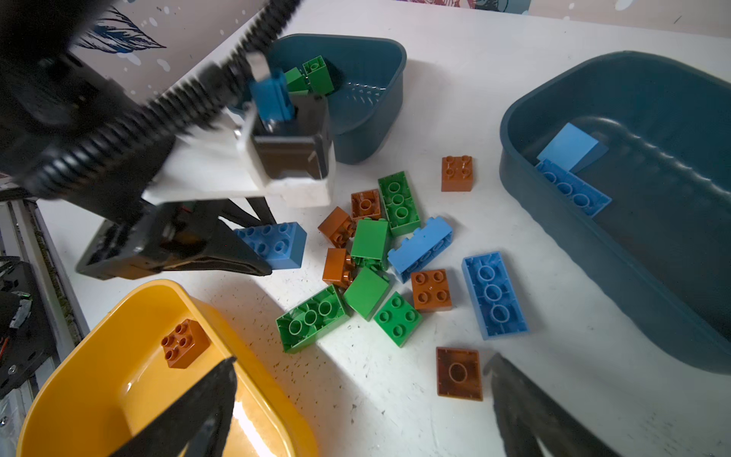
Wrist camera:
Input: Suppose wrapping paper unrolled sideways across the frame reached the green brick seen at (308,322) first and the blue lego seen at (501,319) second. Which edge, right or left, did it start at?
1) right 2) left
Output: 2
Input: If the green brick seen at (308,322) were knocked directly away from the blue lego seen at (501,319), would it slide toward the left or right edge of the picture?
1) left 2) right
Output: 1
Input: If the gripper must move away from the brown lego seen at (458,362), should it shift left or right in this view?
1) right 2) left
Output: 2
